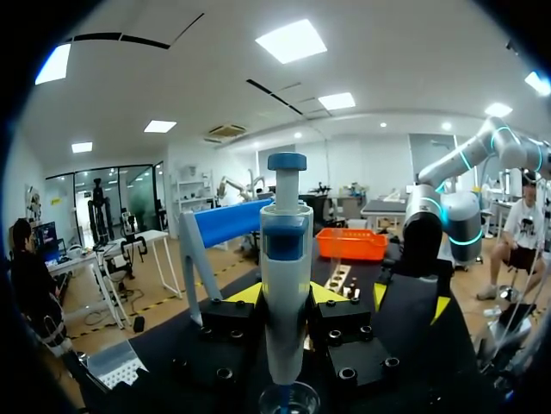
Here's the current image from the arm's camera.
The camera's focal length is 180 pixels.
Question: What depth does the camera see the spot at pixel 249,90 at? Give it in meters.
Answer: 2.298 meters

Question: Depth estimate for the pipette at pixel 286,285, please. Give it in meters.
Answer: 0.085 meters

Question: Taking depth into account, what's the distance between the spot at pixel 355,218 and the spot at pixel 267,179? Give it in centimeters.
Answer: 359.4 centimeters

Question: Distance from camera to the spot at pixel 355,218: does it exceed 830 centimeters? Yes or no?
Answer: no

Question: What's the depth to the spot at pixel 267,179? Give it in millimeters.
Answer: 6436 millimeters

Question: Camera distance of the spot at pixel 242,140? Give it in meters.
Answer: 4.785 meters

